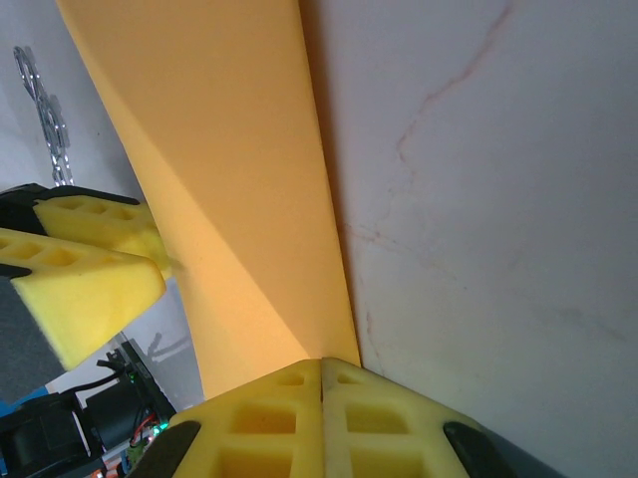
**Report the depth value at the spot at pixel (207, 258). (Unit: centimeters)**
12.8 centimeters

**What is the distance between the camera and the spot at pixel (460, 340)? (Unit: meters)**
0.059 meters

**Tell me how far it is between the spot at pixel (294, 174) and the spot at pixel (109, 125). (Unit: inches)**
6.4 inches

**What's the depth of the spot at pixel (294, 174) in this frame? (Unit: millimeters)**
75 millimeters

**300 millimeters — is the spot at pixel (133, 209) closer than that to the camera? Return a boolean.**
True

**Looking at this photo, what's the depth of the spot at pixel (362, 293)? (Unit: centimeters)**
7.4 centimeters

